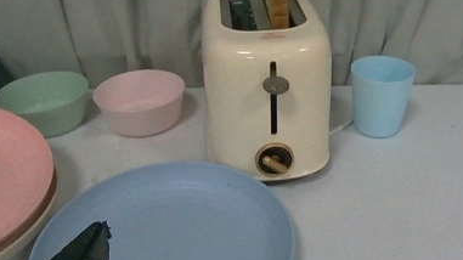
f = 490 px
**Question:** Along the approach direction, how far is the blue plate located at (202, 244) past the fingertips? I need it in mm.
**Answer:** Counting only the direction the gripper points, the blue plate located at (202, 244) is ahead of the jaw tips by 248 millimeters.

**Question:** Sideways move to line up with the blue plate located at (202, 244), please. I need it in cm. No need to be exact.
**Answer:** Measured sideways from the fingers, the position of the blue plate located at (202, 244) is 5 centimeters left.

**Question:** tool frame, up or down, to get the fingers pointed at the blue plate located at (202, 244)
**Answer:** For pointing at the blue plate located at (202, 244), the required vertical shift in the tool frame is down.

